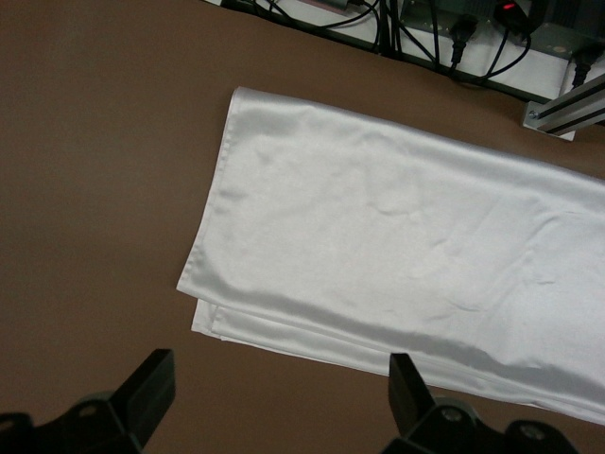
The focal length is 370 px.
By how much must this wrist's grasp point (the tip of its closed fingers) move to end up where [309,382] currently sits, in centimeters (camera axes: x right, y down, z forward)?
(1.6, 15.7, 36.5)

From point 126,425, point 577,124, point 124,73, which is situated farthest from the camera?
point 124,73

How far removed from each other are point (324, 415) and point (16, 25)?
71.9 centimetres

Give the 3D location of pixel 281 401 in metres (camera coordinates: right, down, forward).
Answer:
(-0.035, 0.247, 0.528)

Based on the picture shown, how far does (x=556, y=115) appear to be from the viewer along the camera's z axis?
1.641ft

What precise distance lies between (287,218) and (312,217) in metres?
0.036

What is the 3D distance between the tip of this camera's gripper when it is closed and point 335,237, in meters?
0.376

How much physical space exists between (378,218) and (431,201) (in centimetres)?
8.3

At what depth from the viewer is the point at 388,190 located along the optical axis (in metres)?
0.537

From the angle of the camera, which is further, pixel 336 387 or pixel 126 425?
pixel 336 387

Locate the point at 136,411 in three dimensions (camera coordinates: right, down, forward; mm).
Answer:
(-55, 58, 117)

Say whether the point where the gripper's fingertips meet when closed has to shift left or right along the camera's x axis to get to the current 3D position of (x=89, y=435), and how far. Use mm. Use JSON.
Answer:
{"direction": "left", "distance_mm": 45}

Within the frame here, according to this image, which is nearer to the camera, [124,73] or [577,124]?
[577,124]

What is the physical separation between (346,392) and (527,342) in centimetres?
27.5

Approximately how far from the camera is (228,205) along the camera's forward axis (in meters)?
0.529

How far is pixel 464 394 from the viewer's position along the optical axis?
0.535 metres

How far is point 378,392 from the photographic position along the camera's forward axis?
1.748ft

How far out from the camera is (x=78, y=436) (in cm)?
9.3

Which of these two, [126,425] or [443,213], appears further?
[443,213]

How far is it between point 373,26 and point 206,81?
0.264m

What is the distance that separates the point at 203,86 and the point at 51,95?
0.220 meters

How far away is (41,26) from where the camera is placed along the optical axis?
528 mm

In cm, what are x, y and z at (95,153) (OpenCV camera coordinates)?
(-30.5, -11.2, 52.7)

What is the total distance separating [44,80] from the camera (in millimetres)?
526

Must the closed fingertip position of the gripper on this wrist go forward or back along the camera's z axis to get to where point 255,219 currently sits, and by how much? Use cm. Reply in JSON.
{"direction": "forward", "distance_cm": 36.5}

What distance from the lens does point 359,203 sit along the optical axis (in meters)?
0.535

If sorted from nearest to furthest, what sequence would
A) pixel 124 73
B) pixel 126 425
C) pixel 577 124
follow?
pixel 126 425, pixel 577 124, pixel 124 73
